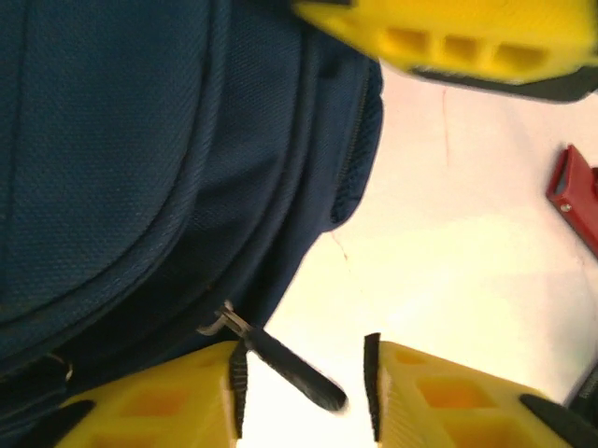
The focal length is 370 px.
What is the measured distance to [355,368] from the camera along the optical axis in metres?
0.21

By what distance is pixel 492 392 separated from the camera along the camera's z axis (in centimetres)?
6.4

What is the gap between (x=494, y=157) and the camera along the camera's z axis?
30.8 centimetres

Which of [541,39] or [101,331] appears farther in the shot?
[101,331]

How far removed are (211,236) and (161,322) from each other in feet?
0.09

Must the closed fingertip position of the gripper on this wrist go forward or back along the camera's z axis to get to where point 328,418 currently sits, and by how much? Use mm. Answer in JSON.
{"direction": "forward", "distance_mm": 102}

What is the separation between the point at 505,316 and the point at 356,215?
154 millimetres

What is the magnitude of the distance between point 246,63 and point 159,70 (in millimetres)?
27

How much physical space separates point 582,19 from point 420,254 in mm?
192

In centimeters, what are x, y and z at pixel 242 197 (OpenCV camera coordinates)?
(-1.6, -0.8, 10.6)

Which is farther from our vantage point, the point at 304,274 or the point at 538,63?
the point at 304,274

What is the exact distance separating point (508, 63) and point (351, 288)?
6.30 inches

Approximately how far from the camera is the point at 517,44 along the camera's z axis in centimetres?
7.1

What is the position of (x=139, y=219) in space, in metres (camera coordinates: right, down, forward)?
(-0.033, -0.001, 0.076)

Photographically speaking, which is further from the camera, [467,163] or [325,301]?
[467,163]

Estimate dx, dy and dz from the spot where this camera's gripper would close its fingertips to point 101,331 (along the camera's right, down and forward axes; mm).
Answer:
(-55, -6, 5)

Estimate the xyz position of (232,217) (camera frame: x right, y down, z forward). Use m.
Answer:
(-0.019, -0.002, 0.106)

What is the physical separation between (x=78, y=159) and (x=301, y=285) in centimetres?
14.5

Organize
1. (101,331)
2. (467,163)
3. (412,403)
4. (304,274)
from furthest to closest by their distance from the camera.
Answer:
(467,163), (304,274), (101,331), (412,403)

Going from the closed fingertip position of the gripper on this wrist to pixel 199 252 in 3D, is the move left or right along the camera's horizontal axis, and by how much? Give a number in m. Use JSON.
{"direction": "left", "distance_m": 0.030}

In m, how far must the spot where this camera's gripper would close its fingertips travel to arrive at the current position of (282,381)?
0.10

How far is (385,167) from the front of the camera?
24.6 cm

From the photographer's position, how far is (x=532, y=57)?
2.83 inches

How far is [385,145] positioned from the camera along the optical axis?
250mm

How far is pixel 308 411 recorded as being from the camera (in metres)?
0.19

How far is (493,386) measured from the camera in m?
0.07

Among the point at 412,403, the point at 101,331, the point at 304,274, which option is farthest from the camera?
the point at 304,274
